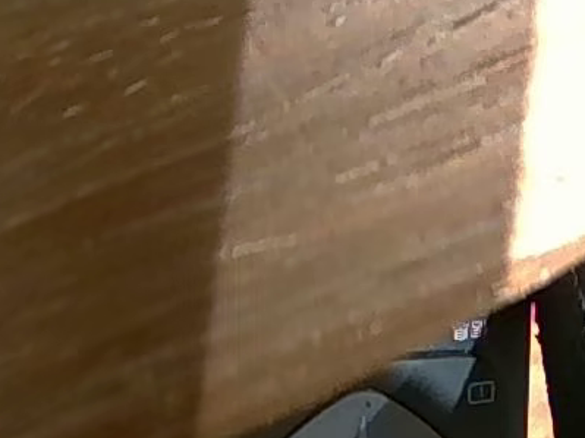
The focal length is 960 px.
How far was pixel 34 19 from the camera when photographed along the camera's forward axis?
2.58 inches

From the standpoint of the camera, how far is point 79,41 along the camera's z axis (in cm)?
6.7

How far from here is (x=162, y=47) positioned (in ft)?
0.223

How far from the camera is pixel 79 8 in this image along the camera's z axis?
0.216 feet
